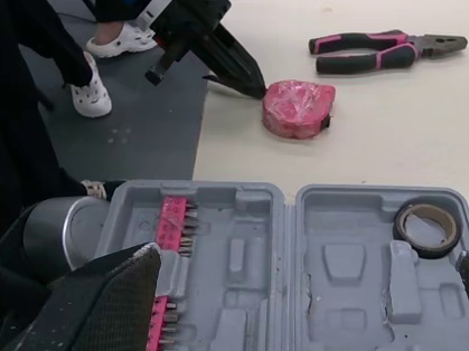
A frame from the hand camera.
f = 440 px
Suppose the picture is rotated 270 degrees clockwise. Is the black tape roll then in the top or bottom half?
top
Facing the lens head-on, would the black tape roll be off to your right or left?
left
